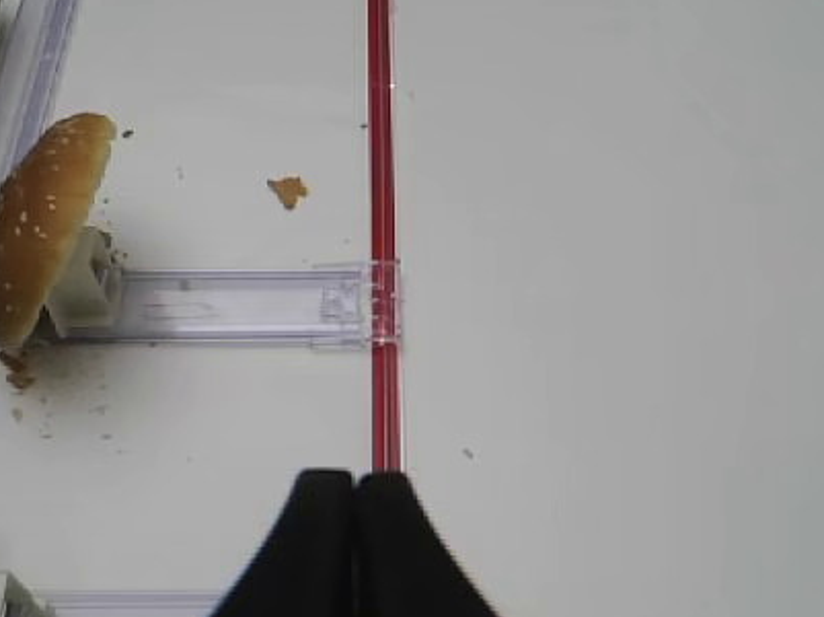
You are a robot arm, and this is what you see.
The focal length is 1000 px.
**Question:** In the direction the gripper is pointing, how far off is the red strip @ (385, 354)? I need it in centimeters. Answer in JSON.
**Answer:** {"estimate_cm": 25.6}

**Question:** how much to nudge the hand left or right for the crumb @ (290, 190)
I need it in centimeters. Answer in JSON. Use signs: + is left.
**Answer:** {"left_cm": 2.7}

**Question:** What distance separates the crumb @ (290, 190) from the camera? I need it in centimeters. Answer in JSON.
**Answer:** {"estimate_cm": 44.7}

